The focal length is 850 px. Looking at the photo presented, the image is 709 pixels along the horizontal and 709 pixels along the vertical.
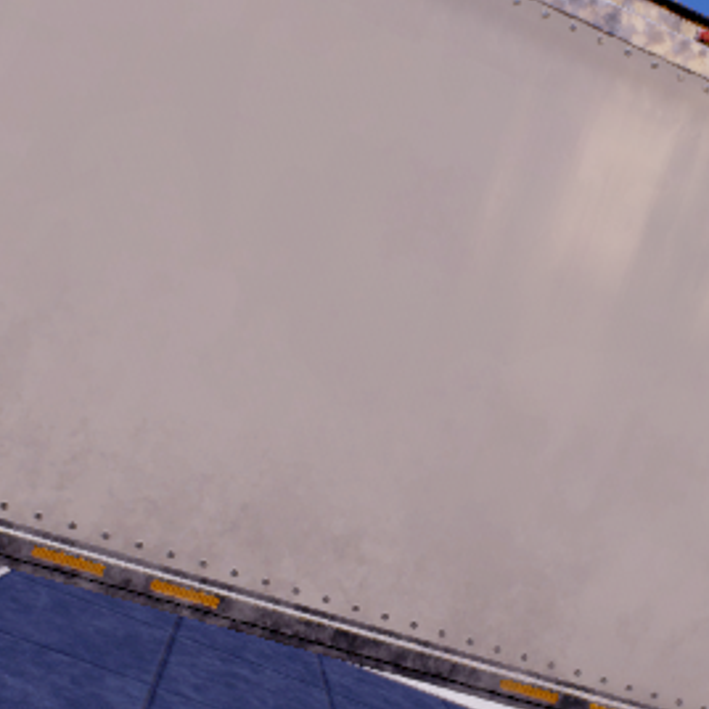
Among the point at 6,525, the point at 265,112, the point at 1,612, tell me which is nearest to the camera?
the point at 6,525

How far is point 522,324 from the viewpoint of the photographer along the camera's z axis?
334 cm

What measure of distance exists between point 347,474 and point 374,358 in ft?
1.49

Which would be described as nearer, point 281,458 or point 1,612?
point 281,458

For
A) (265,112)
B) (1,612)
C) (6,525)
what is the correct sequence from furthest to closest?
(1,612) → (265,112) → (6,525)

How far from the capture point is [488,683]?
3188 mm

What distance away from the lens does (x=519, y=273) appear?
11.0 feet

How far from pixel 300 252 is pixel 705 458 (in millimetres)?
1838

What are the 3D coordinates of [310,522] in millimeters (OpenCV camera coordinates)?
(-158, 652, 3187)

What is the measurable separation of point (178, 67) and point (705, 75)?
204cm

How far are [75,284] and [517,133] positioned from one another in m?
1.75

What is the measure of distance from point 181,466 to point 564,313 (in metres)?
1.60

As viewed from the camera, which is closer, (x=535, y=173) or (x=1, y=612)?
(x=535, y=173)

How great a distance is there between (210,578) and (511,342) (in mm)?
1468

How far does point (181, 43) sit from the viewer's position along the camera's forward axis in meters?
3.27

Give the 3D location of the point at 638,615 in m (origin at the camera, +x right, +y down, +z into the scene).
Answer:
(1.18, 1.08, 3.31)

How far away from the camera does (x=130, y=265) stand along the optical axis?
3187 millimetres

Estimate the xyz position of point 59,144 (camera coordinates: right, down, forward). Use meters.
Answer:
(-1.01, -0.71, 3.19)

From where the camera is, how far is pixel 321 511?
319 cm

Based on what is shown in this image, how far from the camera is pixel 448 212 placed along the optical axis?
3335 millimetres

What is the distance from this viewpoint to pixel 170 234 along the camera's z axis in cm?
321

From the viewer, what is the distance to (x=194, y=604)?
122 inches
